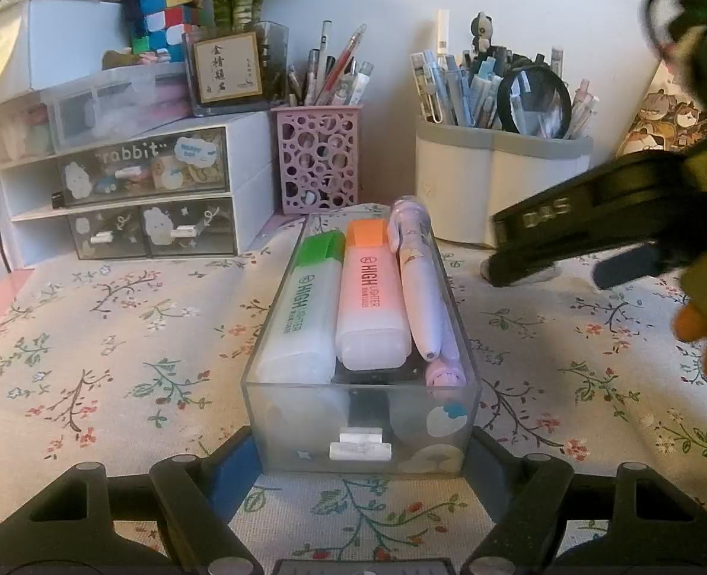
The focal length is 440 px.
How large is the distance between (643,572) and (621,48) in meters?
0.477

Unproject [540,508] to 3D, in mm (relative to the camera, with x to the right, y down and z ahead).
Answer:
(34, 39, 68)

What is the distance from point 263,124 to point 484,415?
0.278 meters

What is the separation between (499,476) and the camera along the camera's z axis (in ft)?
0.308

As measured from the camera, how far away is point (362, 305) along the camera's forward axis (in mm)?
152

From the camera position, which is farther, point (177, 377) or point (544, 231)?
point (177, 377)

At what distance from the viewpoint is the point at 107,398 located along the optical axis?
17.5 cm

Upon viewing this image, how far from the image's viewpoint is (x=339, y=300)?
16.2 cm

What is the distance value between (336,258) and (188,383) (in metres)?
0.087

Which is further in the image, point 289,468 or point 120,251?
point 120,251

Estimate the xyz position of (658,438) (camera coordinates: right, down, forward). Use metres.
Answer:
(0.131, 0.061, 0.149)

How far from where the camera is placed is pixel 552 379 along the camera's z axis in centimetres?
18.7

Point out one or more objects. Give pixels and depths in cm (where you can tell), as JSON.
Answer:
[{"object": "pale purple pen", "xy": [418, 284], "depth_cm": 15.4}, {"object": "tablecloth", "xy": [69, 362], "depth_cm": 19.9}, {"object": "clear plastic box", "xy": [363, 419]}, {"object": "orange highlighter", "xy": [369, 299], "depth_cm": 15.4}, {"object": "green highlighter", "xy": [299, 315], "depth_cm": 15.3}]

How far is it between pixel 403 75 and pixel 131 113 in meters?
0.242

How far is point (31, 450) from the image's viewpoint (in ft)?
0.475

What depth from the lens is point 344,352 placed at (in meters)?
0.136

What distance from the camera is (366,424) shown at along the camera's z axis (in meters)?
0.132

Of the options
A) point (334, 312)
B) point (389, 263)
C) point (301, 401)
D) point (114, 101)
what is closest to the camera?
point (301, 401)
